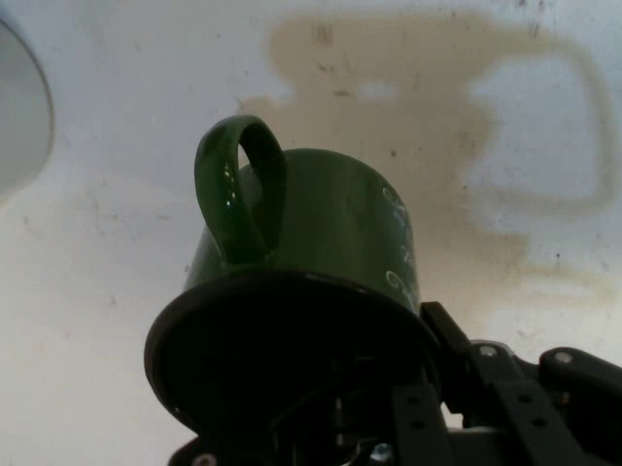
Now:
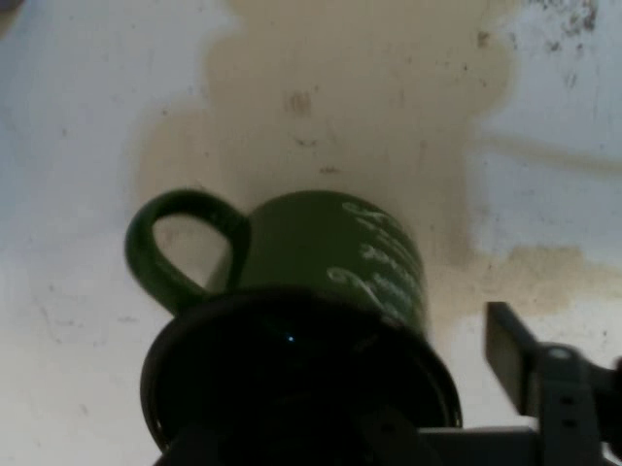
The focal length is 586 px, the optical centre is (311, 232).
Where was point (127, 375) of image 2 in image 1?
[155, 270]
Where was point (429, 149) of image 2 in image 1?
[422, 80]
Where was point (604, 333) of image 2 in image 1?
[556, 256]
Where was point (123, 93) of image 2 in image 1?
[189, 17]
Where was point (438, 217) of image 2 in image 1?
[425, 141]
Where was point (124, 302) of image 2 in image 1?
[163, 201]
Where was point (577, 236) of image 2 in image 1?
[535, 164]
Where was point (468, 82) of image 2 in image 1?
[456, 25]
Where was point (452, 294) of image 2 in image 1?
[432, 212]
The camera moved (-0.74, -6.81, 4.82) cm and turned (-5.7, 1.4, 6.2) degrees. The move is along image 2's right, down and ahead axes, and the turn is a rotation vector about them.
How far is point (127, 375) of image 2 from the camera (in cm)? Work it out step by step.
In image 1: (155, 270)
Lens distortion: small
Corrected for the turn = (155, 270) rotated by (5.7, -1.4, -6.2) degrees = (142, 229)
Shift in y = 229 − 375 = -146 px
Pixels from centre = 229 − 232 = -3 px
Depth = (focal length × move down − pixels from centre × move ahead) ÷ shift = (586 × (-6.81) − (-3) × 4.82) ÷ (-146) = (-3990.66 − (-14.46)) ÷ (-146) = -3976.2 ÷ (-146) = 27.2 cm
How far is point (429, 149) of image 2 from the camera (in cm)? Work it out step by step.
In image 1: (422, 80)
Lens distortion: small
Corrected for the turn = (422, 80) rotated by (5.7, -1.4, -6.2) degrees = (390, 6)
Shift in y = 6 − 149 = -143 px
Pixels from centre = 6 − 232 = -226 px
Depth = (focal length × move down − pixels from centre × move ahead) ÷ shift = (586 × (-6.81) − (-226) × 4.82) ÷ (-143) = (-3990.66 − (-1089.32)) ÷ (-143) = -2901.34 ÷ (-143) = 20.3 cm
